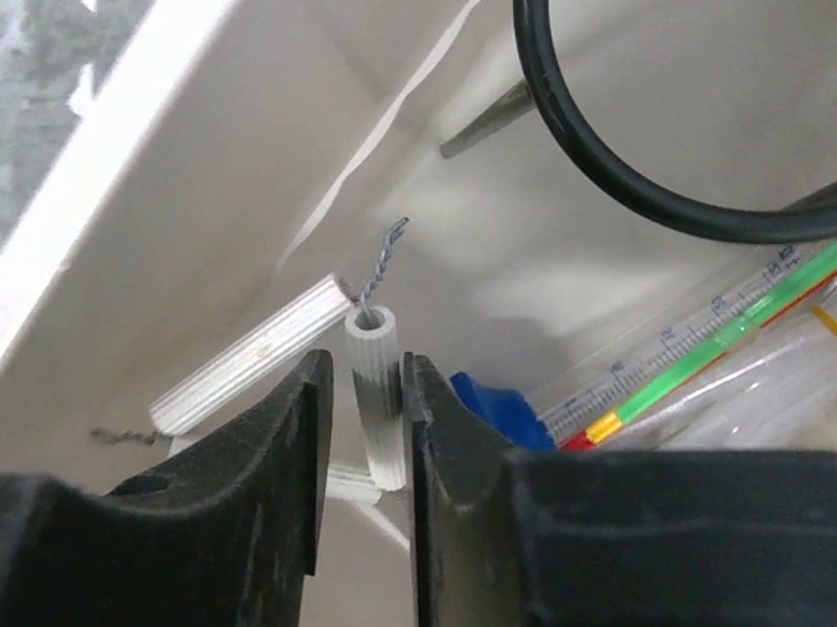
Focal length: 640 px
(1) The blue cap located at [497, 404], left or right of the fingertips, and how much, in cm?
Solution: Estimate: 4.0 centimeters to the right.
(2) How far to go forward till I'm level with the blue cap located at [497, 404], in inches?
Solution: 1.0 inches in the pointing direction.
